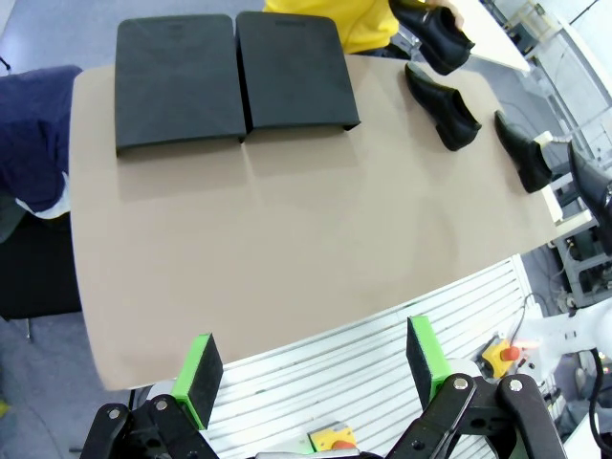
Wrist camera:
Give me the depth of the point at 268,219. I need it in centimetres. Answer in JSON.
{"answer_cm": 57.9}
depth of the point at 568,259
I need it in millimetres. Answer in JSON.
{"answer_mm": 2112}
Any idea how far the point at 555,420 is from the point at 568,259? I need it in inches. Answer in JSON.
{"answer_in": 68.5}
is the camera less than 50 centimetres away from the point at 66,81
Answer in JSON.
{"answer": false}
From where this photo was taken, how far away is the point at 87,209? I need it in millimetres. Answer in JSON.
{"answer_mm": 475}
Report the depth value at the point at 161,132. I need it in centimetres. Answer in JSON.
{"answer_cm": 49.0}
